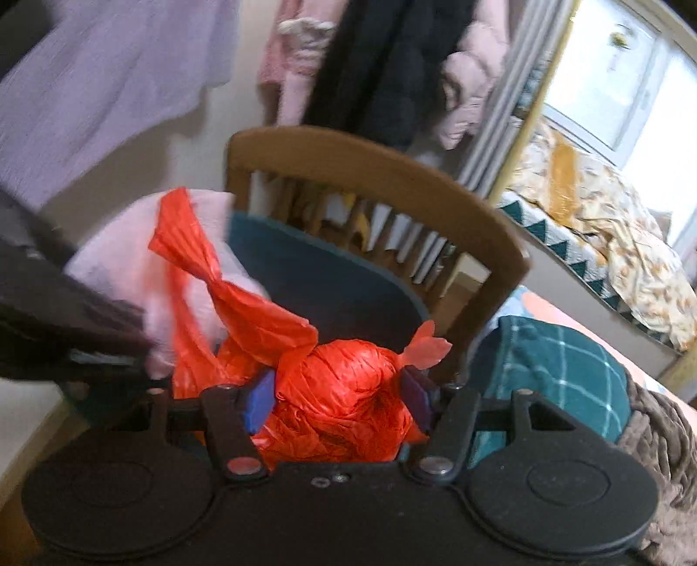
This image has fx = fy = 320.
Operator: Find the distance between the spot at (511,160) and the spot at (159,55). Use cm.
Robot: 109 centimeters
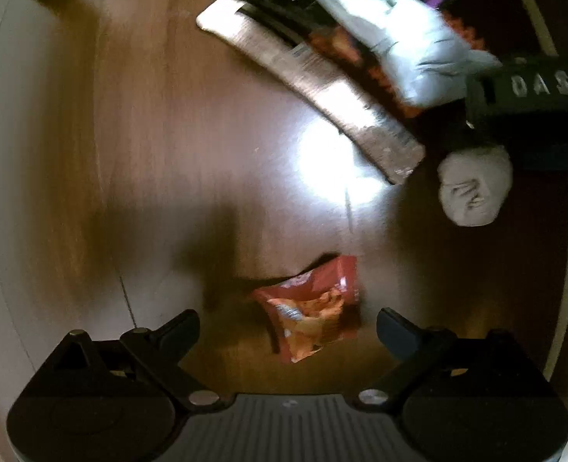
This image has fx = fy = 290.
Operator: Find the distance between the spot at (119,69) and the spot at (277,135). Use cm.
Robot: 10 centimeters
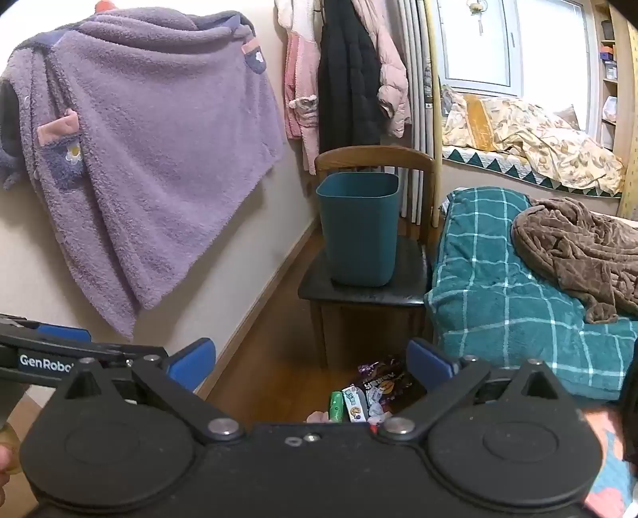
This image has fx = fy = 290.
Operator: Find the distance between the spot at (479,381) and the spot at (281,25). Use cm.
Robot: 178 centimeters
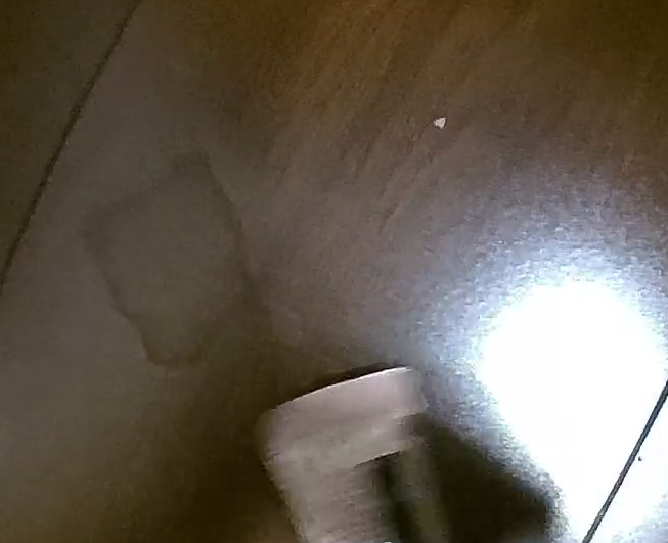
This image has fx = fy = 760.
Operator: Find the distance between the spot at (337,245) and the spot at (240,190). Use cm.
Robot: 2 centimeters
